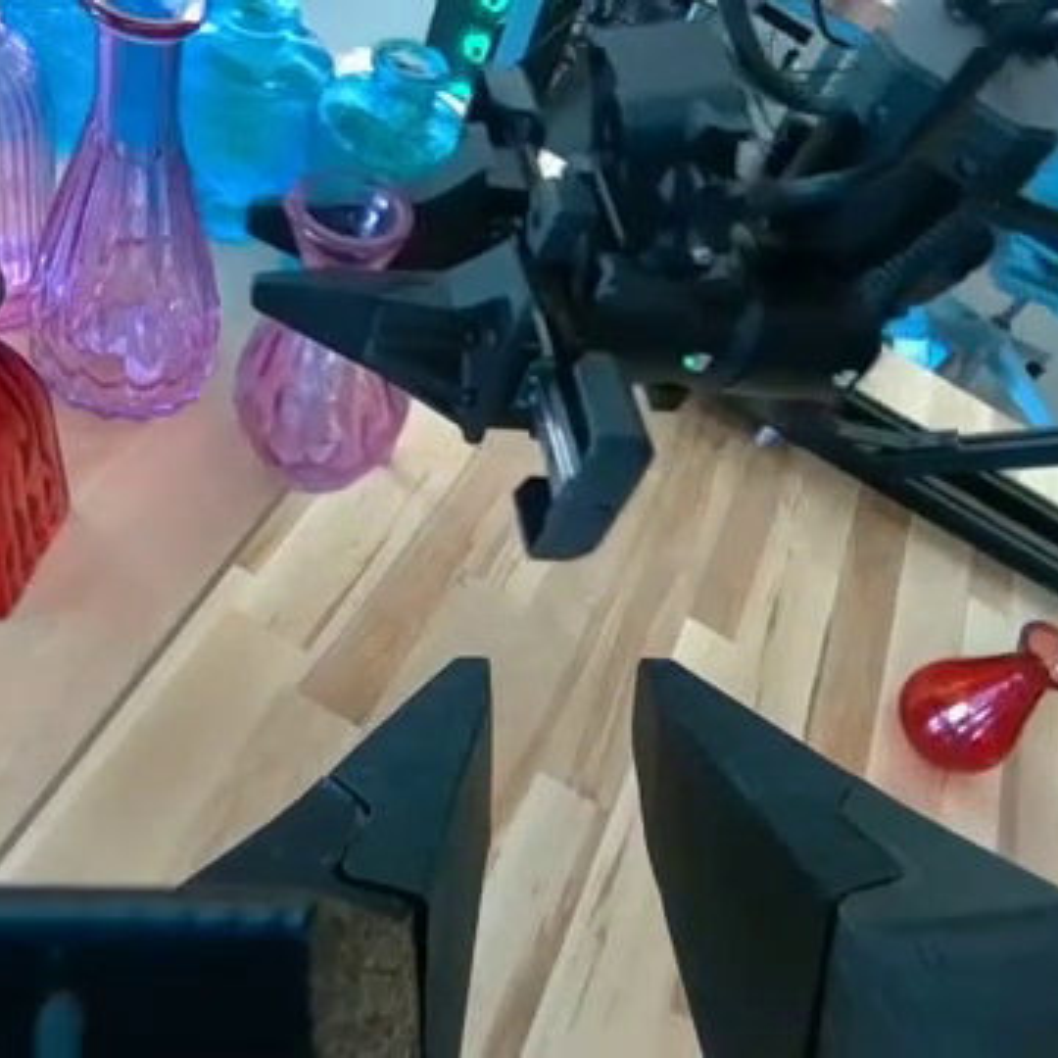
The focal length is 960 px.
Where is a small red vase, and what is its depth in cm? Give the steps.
Position in the image: (968, 695)
Opposite edges: (980, 659), (1016, 746)
Size in the image = sqrt((1016 - 980)**2 + (746 - 659)**2) = 94 px
Actual size ~ 5.6 cm
Distance = focal length * actual size / size in the image = 960 * 5.6 / 94 = 57.2 cm
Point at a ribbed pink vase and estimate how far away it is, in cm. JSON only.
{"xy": [321, 412], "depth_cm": 32.5}
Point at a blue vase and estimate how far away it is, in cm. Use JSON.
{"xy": [257, 60], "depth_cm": 37.5}
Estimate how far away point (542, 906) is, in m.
0.450
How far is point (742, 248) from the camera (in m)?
0.294
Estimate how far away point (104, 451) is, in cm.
34.3
